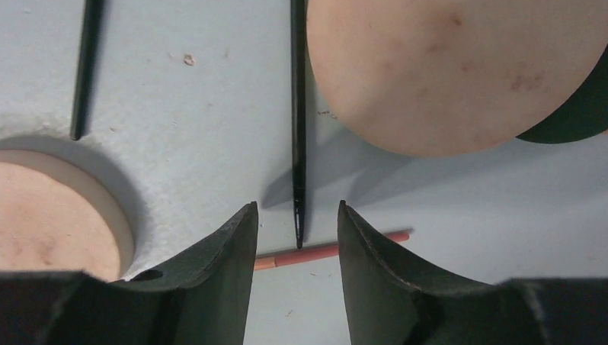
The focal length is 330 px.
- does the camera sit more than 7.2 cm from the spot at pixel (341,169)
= yes
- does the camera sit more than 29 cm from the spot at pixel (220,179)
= no
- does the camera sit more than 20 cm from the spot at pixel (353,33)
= no
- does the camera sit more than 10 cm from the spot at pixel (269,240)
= yes
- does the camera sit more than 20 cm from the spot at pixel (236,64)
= no
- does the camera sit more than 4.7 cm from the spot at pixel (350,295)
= yes
